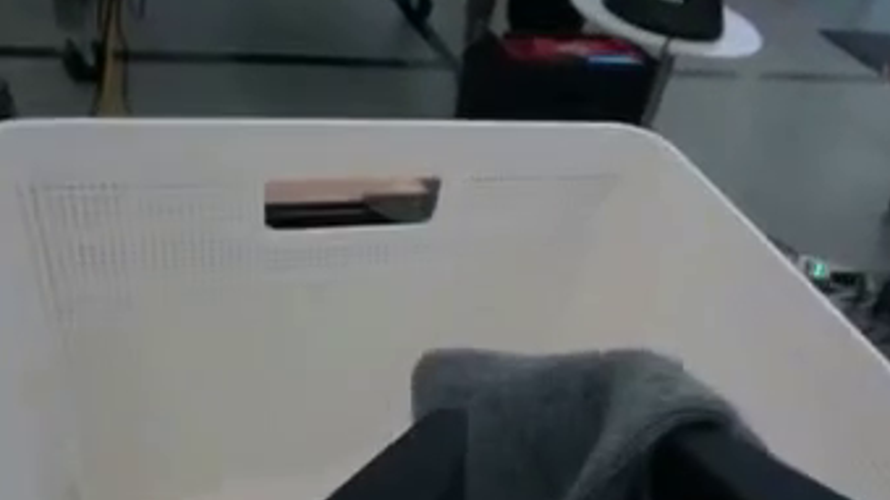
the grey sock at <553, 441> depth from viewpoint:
4 inches
